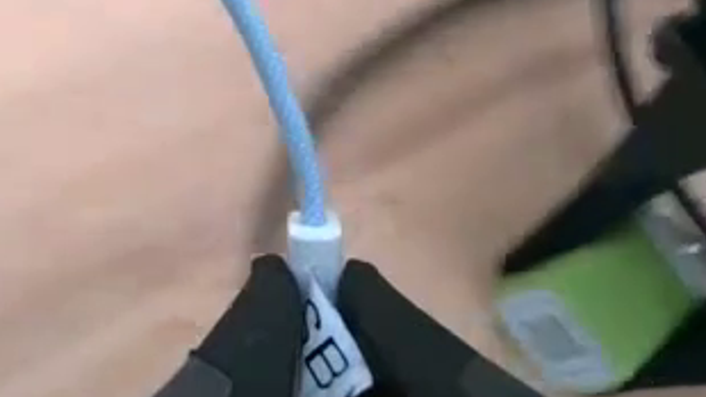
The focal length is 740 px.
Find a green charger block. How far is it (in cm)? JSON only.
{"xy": [593, 309], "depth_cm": 18.2}
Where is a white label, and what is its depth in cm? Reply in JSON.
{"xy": [556, 343], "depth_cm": 19.3}
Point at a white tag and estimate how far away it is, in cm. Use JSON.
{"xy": [333, 366], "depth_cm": 9.0}
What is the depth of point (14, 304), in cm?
18.9
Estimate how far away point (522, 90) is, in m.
0.230
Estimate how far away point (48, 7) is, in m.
0.212
